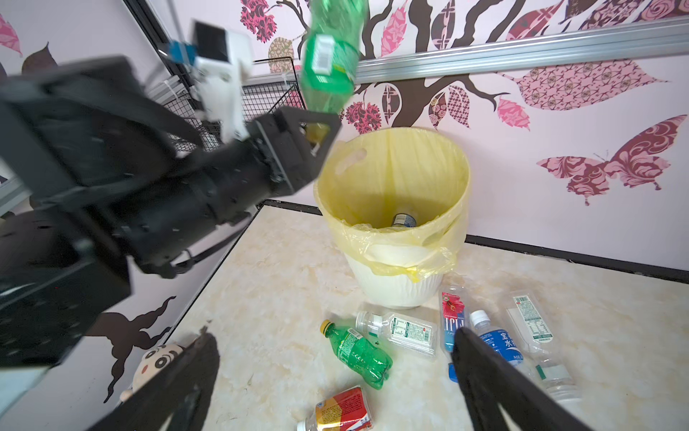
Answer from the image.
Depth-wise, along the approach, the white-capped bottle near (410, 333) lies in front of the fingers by 10 inches.
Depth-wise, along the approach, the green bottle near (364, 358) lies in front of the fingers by 9 inches.
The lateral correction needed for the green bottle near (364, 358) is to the right.
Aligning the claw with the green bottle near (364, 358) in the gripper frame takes 2 inches right and 14 inches down.
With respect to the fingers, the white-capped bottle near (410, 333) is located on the right.
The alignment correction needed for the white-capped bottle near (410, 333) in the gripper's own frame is 6 inches right and 13 inches down.
